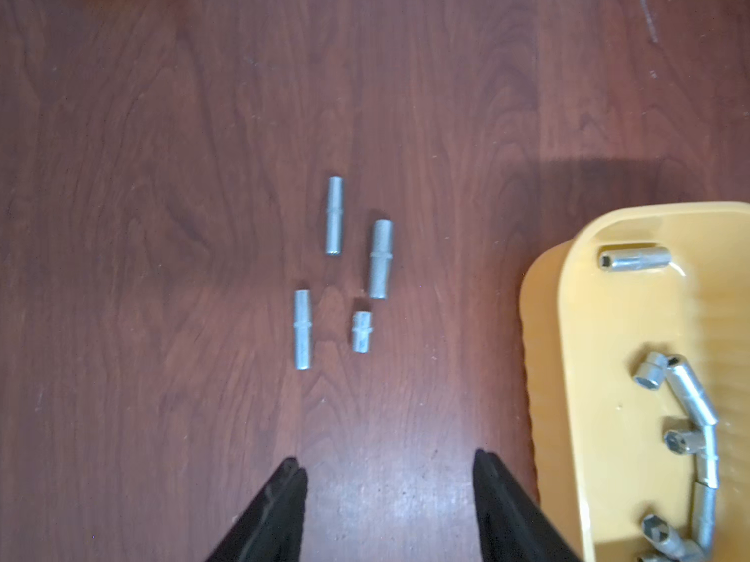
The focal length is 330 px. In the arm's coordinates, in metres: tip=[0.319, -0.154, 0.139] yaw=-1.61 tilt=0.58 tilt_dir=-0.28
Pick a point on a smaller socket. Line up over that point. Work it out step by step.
Smaller socket: pixel (362, 330)
Going straight down, the gripper lands at: (366, 370)
Gap right in the picture ≈ -0.004 m
Gap up in the picture ≈ 0.026 m
Picture right, in the arm's axes = (cos(yaw), sin(yaw)) = (cos(-1.61), sin(-1.61)) = (-0.039, -0.999)
Picture up, in the arm's axes = (-sin(yaw), cos(yaw)) = (0.999, -0.039)
Move = gap right × picture right + gap up × picture up = -0.004 × (-0.039, -0.999) + 0.026 × (0.999, -0.039) = (0.026, 0.003) m
Goal = tip + move = (0.319, -0.154) + (0.026, 0.003) = (0.345, -0.151) m
Distance to move = √(0.026² + 0.003²) = 0.026 m
Lined up to begin with (within 0.02 m)? 0.026 ≥ 0.02, so no
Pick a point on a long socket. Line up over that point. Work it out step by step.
Long socket: pixel (302, 296)
Going straight down, the gripper lands at: (366, 370)
Gap right in the picture ≈ -0.041 m
Gap up in the picture ≈ 0.045 m
Picture right, in the arm's axes = (cos(yaw), sin(yaw)) = (cos(-1.61), sin(-1.61)) = (-0.039, -0.999)
Picture up, in the arm's axes = (-sin(yaw), cos(yaw)) = (0.999, -0.039)
Move = gap right × picture right + gap up × picture up = -0.041 × (-0.039, -0.999) + 0.045 × (0.999, -0.039) = (0.047, 0.039) m
Goal = tip + move = (0.319, -0.154) + (0.047, 0.039) = (0.366, -0.115) m
Distance to move = √(0.047² + 0.039²) = 0.061 m
Lined up to begin with (within 0.02 m)? 0.061 ≥ 0.02, so no
